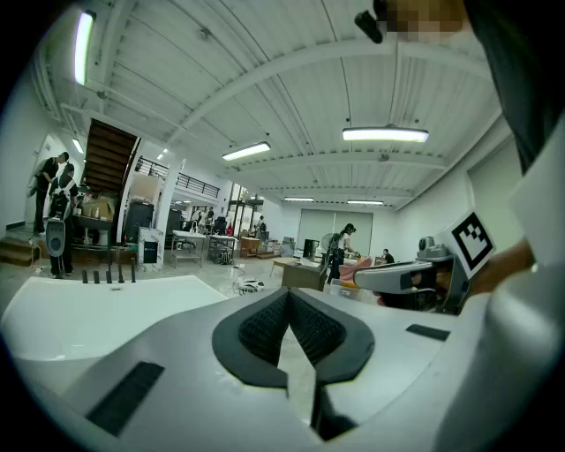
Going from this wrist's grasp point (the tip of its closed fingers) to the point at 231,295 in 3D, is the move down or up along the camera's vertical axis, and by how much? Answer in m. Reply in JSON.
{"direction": "down", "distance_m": 1.150}

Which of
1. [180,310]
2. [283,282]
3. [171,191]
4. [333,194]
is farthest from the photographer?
[333,194]

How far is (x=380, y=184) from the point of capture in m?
3.31

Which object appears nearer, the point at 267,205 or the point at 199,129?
the point at 199,129

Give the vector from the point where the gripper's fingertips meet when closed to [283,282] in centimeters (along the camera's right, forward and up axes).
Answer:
(-3.2, 156.9, -71.2)

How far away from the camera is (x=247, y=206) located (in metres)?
5.55

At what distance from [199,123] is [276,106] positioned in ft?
5.16

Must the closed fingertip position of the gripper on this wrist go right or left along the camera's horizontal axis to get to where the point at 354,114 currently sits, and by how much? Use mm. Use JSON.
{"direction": "right", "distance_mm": 952}

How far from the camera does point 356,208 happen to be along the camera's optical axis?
4852 millimetres

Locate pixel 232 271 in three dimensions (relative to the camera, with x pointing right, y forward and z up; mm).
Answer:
(-1378, 3239, -1211)

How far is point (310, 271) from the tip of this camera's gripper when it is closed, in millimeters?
1571

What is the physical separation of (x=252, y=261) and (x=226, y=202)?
113.04 inches

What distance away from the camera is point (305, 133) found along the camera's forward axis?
206.6cm

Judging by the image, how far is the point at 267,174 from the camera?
159.86 inches

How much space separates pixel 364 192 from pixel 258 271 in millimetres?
4027

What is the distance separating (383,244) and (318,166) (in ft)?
12.96

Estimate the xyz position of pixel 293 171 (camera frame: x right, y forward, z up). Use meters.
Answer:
(0.223, 3.623, 1.512)

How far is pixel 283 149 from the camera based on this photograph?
2.64 metres

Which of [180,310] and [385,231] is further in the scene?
[385,231]

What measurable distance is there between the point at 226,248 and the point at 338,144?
4092 mm

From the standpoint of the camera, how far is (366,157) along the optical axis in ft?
7.08

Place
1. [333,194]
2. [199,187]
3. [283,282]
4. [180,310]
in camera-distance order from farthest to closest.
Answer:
1. [199,187]
2. [333,194]
3. [283,282]
4. [180,310]

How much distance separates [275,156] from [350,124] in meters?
1.82

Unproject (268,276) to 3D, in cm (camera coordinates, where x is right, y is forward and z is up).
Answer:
(-44.2, 336.3, -136.2)

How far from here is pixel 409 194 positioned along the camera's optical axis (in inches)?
122.67

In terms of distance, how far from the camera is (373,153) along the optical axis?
2.09m

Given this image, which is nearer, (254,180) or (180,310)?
(180,310)
